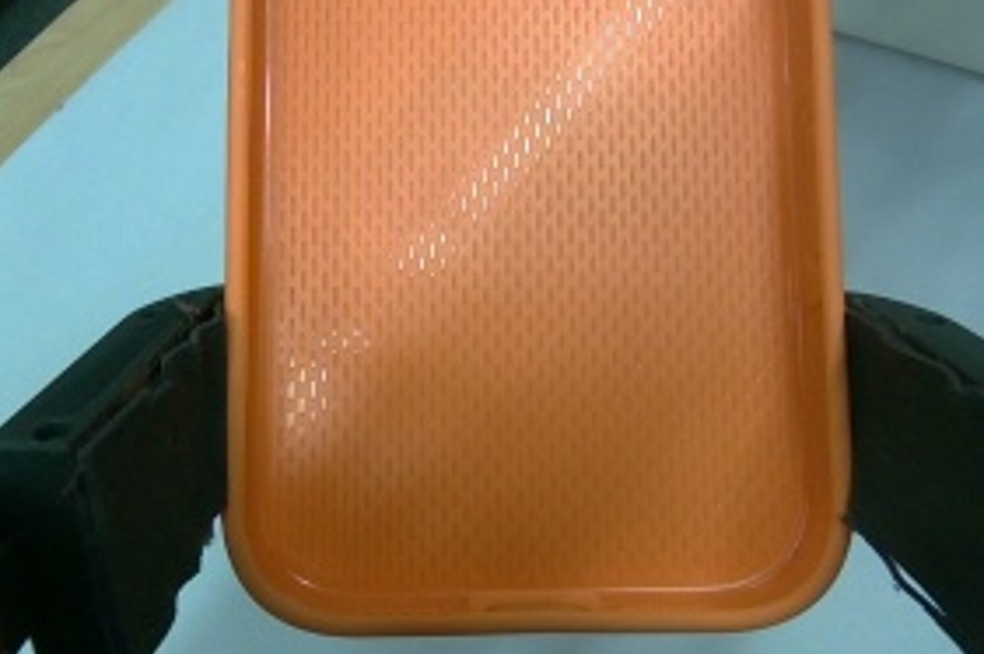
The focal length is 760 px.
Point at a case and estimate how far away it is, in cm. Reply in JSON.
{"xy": [530, 239], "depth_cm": 9.3}
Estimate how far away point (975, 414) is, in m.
0.067
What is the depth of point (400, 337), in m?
0.091
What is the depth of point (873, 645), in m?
0.182
